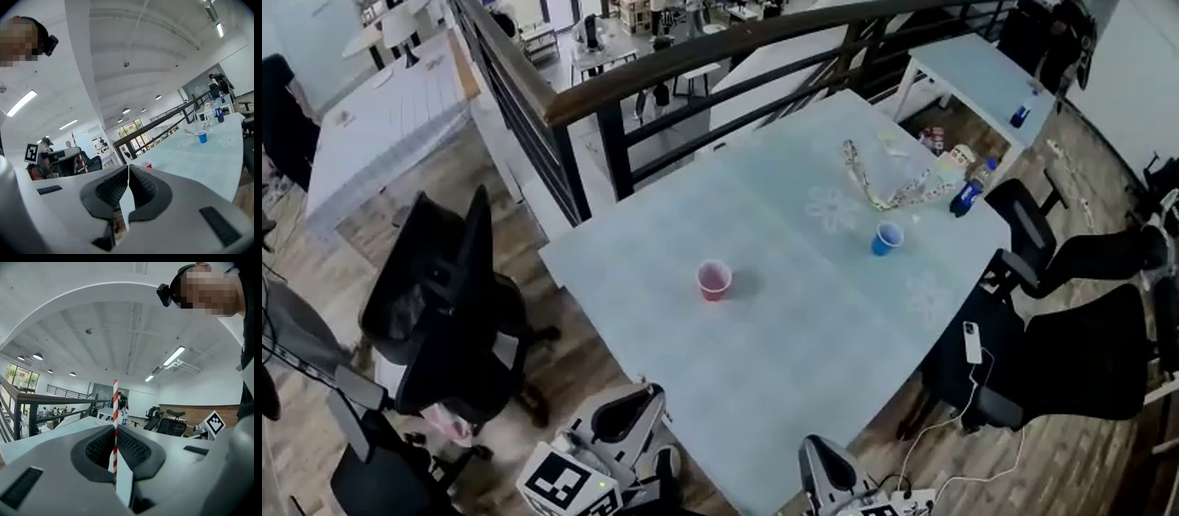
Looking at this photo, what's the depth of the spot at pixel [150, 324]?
About 6.8 feet
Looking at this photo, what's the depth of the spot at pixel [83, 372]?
About 18.7 feet
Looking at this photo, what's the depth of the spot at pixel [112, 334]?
About 9.1 feet
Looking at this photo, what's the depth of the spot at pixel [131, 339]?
About 9.6 feet
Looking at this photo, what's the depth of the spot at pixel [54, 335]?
About 7.6 feet
